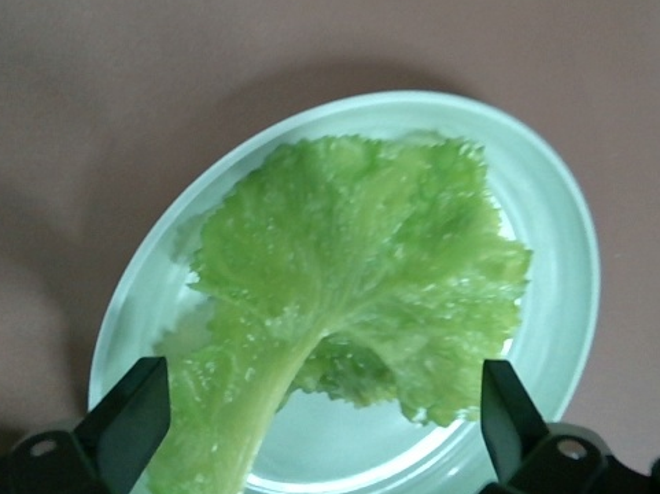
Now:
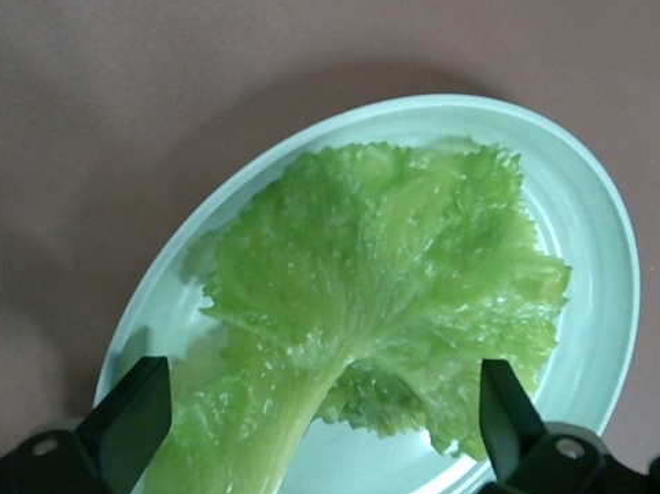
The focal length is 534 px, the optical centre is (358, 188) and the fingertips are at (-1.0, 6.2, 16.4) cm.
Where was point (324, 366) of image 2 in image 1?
[300, 338]
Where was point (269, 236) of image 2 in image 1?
[251, 220]
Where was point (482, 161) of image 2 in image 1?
[447, 152]
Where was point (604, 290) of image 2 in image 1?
[567, 274]
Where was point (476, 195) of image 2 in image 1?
[443, 184]
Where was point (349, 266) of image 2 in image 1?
[324, 248]
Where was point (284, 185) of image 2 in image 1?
[264, 173]
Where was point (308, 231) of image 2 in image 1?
[286, 215]
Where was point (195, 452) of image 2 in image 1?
[184, 414]
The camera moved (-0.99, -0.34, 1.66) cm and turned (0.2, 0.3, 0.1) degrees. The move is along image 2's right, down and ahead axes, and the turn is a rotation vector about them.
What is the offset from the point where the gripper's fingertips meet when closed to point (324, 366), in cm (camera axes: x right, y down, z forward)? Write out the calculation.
Match in image 1: (300, 338)
Lens distortion: small
Without the rotation = (300, 338) rotated by (-0.2, -0.3, -0.1) degrees = (297, 340)
Shift in x = 297 - 324 = -27 px
Pixels from centre = 297 - 358 = -61 px
Depth = (focal length * move right - pixels from centre * move ahead) / shift = (534 * (-0.99) - (-61) * 1.66) / (-27) = (-528.66 - (-101.26)) / (-27) = -427.4 / (-27) = 15.8 cm
Right of the camera = (x - centre x) * depth / focal length = (324 - 358) * 15.8 / 534 = -1.0 cm
Down from the camera = (y - centre y) * depth / focal length = (366 - 188) * 15.8 / 534 = 5.3 cm
From the fingertips = (right, down, depth) - fingertips = (-1.0, 5.3, 15.8) - (-1.0, 6.2, 16.4) = (0.0, -0.9, -0.6) cm
Would the fingertips close on that exact spot? yes
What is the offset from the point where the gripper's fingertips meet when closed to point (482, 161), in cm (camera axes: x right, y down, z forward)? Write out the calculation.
Match in image 1: (447, 152)
Lens distortion: small
Without the rotation = (447, 152) rotated by (-0.2, -0.3, -0.1) degrees = (444, 154)
Shift in x = 444 - 482 = -38 px
Pixels from centre = 444 - 358 = 86 px
Depth = (focal length * move right - pixels from centre * move ahead) / shift = (534 * (-0.99) - 86 * 1.66) / (-38) = (-528.66 - 142.76) / (-38) = -671.42 / (-38) = 17.7 cm
Right of the camera = (x - centre x) * depth / focal length = (482 - 358) * 17.7 / 534 = 4.1 cm
Down from the camera = (y - centre y) * depth / focal length = (161 - 188) * 17.7 / 534 = -0.9 cm
From the fingertips = (right, down, depth) - fingertips = (4.1, -0.9, 17.7) - (-1.0, 6.2, 16.4) = (5.1, -7.1, 1.3) cm
Would the fingertips close on that exact spot? no
